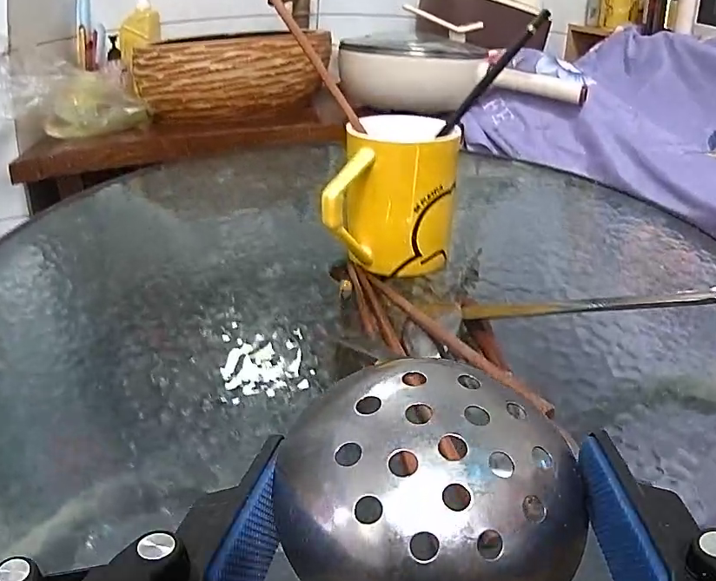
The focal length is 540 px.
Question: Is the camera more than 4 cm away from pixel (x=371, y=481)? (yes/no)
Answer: Yes.

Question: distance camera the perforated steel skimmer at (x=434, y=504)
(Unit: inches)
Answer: 3.4

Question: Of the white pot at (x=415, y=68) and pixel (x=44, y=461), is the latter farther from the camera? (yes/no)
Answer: No.

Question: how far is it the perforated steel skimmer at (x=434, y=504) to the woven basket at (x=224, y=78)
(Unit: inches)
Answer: 33.1

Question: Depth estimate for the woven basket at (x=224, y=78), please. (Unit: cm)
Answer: 80.1

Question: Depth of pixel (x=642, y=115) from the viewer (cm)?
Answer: 82.6

